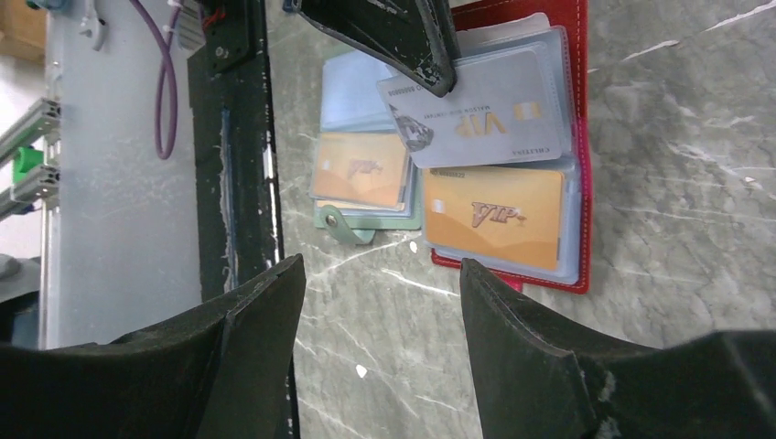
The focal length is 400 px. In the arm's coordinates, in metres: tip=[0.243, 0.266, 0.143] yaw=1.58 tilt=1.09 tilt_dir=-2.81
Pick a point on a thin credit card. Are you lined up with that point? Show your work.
Thin credit card: at (491, 208)
Where the gripper would land if lowered straight down: (493, 268)
Offset right in the image ≈ 0.008 m
Offset up in the image ≈ 0.036 m
Image right, in the arm's axes = (cos(yaw), sin(yaw)) = (cos(1.58), sin(1.58)) = (-0.009, 1.000)
Image up, in the arm's axes = (-sin(yaw), cos(yaw)) = (-1.000, -0.009)
Move = offset right * image right + offset up * image up = 0.008 * (-0.009, 1.000) + 0.036 * (-1.000, -0.009) = (-0.036, 0.008) m
New position = tip + move = (0.243, 0.266) + (-0.036, 0.008) = (0.207, 0.274) m
Distance to move = sqrt((-0.036)^2 + 0.008^2) = 0.037 m
Lined up (within 0.02 m)? 0.037 >= 0.02, so no
